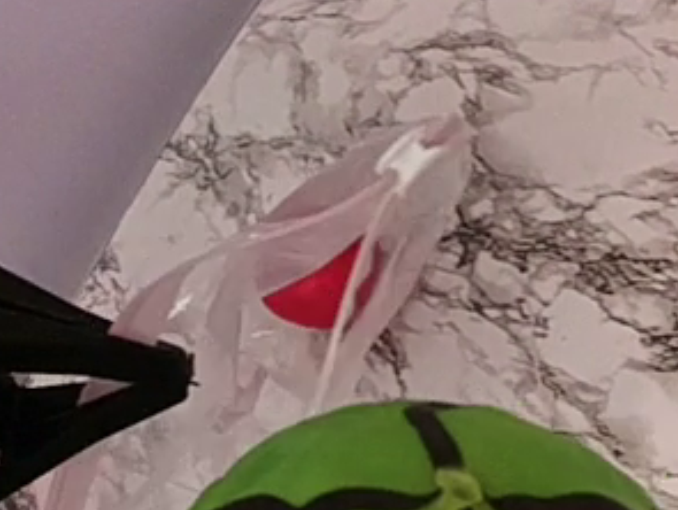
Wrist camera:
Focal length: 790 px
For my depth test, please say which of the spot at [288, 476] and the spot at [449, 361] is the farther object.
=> The spot at [449, 361].
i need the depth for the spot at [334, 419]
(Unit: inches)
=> 3.7 inches.
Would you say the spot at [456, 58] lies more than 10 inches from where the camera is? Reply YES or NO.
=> YES.
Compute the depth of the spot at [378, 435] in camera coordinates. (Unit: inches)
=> 3.4 inches.
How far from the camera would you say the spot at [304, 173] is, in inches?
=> 22.8 inches.
